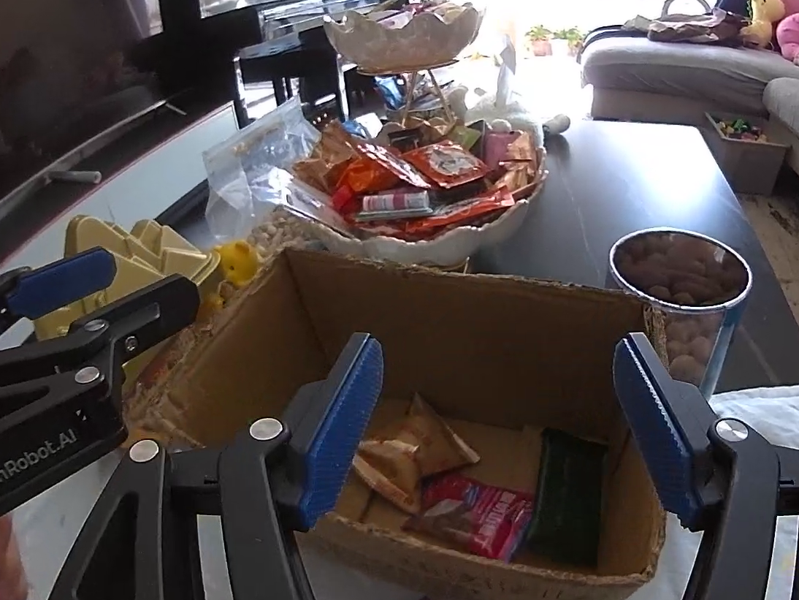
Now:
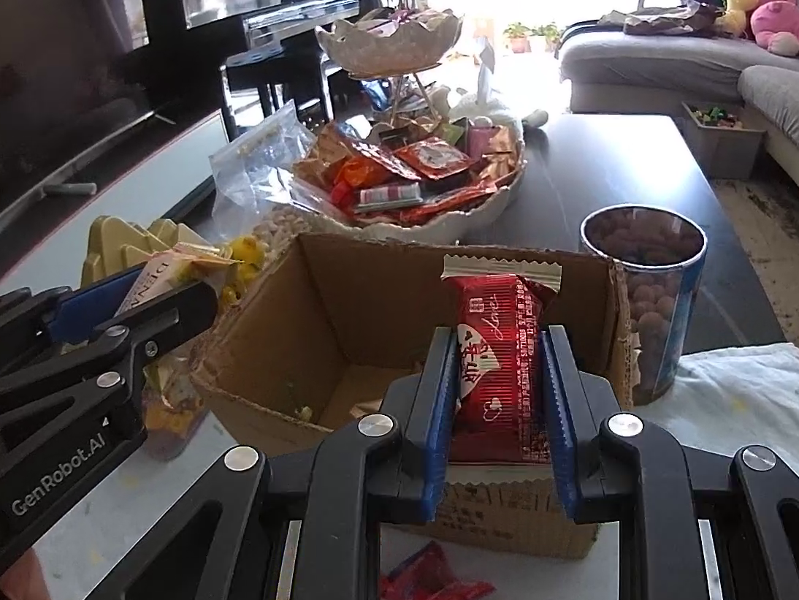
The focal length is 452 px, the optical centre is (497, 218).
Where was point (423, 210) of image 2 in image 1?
[430, 223]
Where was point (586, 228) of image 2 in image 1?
[615, 254]
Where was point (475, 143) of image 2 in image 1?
[491, 149]
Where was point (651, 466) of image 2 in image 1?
on the gripper
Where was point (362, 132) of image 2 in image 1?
[372, 131]
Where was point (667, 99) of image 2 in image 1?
[691, 109]
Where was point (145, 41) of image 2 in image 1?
[160, 29]
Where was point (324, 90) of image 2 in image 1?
[340, 86]
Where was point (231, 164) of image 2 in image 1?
[226, 161]
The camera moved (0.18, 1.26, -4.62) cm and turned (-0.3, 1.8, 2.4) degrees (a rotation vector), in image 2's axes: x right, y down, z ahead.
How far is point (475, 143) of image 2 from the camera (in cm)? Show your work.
Match in image 1: (491, 149)
Lens distortion: small
With the camera's turn undone = (491, 149) rotated by (0.3, -1.8, -2.4) degrees = (474, 147)
Parallax in y = 147 - 143 = 4 px, too small to triangulate
Estimated depth ≈ 55.9 cm
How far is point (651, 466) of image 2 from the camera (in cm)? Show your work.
Match in image 1: it moves with the camera, so can't triangulate
Estimated depth ≈ 6.3 cm
